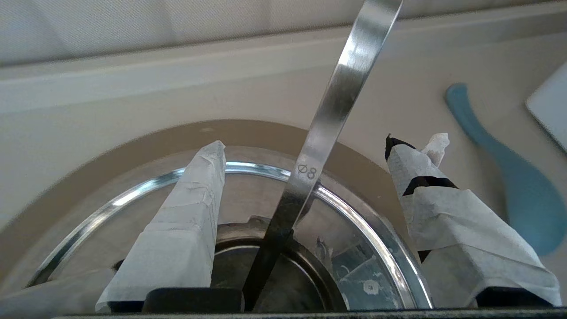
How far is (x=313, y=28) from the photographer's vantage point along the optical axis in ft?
0.846

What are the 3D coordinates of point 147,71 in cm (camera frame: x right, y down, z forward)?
(-10.8, -6.9, 22.2)

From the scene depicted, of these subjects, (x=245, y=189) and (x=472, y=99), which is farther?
(x=472, y=99)

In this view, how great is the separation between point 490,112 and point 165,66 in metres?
0.285

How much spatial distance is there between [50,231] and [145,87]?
0.122 meters

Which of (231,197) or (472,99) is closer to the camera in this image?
(231,197)

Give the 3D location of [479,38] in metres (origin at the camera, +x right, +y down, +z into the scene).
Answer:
(0.204, -0.128, 0.297)

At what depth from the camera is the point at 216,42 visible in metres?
0.234

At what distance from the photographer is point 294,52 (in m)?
0.244

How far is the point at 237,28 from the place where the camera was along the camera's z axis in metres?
0.238

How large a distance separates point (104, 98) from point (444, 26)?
12.39 inches

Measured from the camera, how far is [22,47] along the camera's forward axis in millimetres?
203

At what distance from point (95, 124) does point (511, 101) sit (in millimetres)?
364

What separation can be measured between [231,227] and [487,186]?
0.650 feet

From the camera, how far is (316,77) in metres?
0.257

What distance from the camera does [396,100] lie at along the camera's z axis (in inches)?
10.08

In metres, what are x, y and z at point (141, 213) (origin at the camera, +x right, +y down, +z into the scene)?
(-0.095, 0.035, 0.187)

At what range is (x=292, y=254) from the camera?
0.183 meters

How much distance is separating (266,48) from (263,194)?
121mm

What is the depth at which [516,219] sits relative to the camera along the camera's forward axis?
8.01 inches
